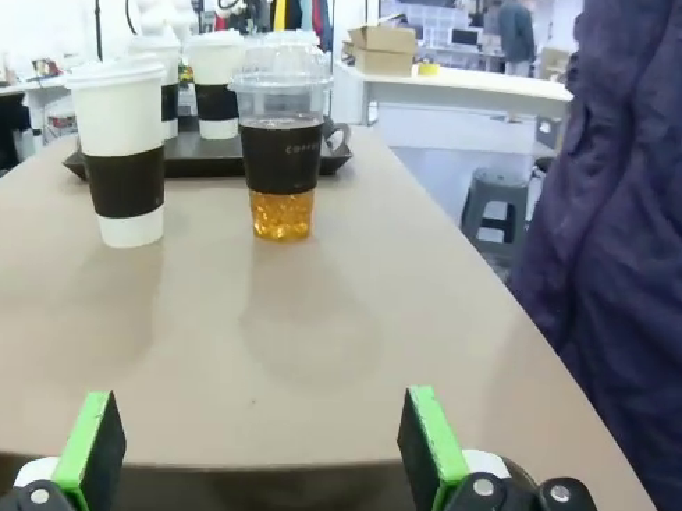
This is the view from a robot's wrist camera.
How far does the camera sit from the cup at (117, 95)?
384 millimeters
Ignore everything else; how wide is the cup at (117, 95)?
74 millimeters
